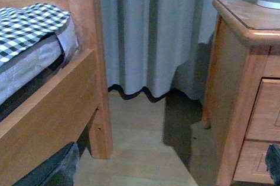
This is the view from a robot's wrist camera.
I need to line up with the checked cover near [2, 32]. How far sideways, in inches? 9.3in to the left.
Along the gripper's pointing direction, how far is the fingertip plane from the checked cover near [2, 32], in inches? 11.3in.
